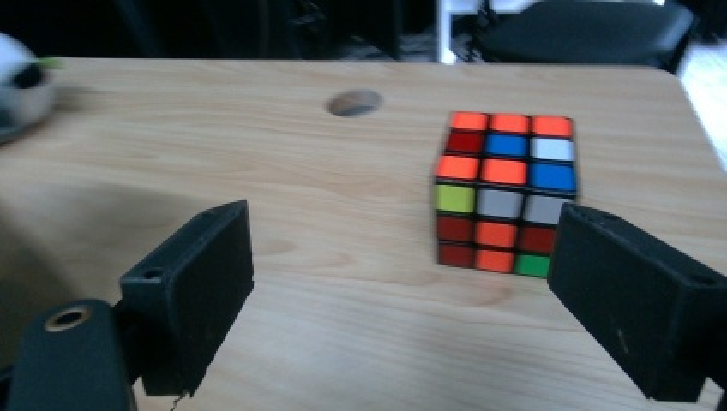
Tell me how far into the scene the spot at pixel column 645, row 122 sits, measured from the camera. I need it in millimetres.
253 mm
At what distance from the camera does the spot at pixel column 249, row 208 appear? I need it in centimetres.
24 cm
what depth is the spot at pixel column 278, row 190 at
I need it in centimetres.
25 cm
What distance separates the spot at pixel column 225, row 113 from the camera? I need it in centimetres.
35 cm
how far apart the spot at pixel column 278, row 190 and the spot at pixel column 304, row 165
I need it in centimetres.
3 cm
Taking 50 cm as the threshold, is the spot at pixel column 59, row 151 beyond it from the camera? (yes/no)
no
